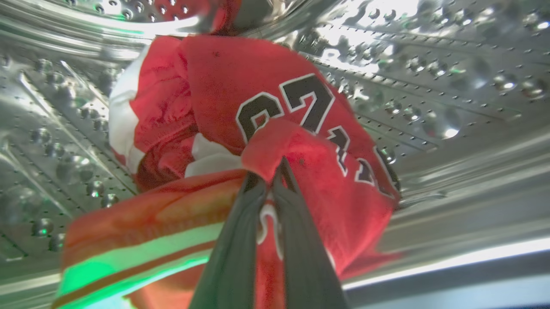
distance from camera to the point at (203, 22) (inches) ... 10.9
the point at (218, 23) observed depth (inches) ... 11.3
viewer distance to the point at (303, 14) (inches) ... 11.5
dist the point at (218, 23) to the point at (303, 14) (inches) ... 4.7
